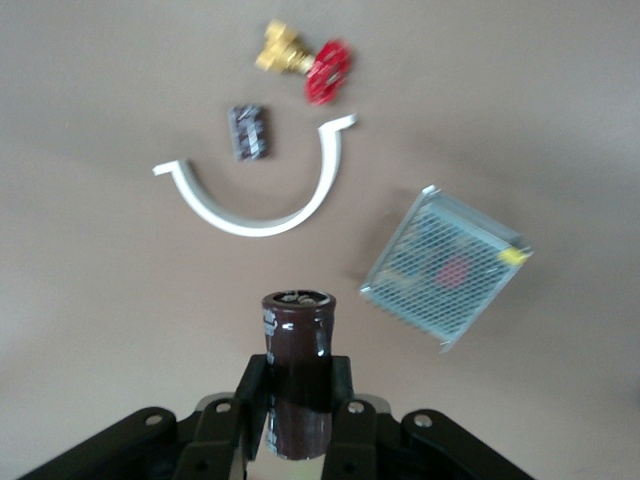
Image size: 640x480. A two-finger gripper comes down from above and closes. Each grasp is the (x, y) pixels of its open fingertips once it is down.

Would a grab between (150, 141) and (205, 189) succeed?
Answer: No

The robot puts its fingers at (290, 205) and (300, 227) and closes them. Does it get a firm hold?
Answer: Yes

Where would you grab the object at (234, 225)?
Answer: [[273, 209], [282, 237]]

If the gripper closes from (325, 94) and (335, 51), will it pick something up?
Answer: No

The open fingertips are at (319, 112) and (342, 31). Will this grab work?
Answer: Yes

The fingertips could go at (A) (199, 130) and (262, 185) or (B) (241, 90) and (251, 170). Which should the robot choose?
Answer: B

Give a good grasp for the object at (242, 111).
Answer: [[230, 133], [277, 129]]

